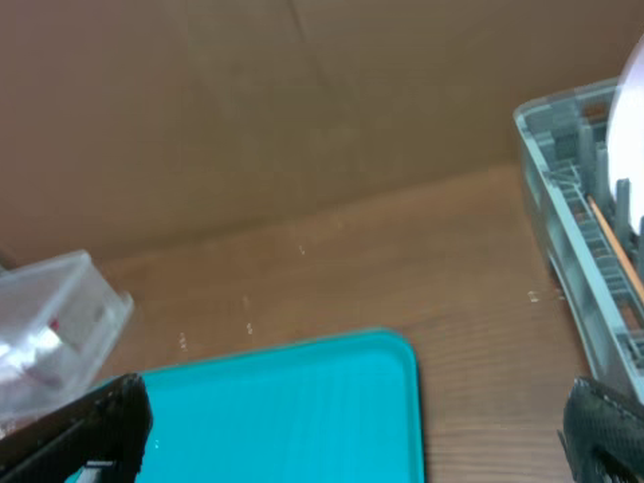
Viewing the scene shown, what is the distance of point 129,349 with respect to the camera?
60.5 centimetres

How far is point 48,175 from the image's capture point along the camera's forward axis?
740 mm

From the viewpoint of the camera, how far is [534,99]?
1.748 ft

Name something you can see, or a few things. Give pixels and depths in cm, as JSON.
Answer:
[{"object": "rack", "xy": [561, 148], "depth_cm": 48.8}]

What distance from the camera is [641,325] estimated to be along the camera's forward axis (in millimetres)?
323

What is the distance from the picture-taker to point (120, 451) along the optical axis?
3.46 inches

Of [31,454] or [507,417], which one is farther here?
[507,417]

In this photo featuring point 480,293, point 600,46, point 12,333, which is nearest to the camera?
point 480,293

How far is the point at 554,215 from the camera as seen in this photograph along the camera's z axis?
35.6 cm

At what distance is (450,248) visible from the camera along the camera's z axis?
50.3cm

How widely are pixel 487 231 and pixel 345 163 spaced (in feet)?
0.76

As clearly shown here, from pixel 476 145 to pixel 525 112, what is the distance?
0.11 metres

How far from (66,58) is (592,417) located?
70.5 cm

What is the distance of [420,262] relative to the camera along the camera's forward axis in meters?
0.51

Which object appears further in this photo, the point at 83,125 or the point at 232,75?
the point at 83,125

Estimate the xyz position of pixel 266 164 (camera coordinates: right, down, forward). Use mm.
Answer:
(-81, -114, 651)

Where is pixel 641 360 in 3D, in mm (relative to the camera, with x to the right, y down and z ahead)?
(176, 65, 225)

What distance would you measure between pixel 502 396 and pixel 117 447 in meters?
0.33
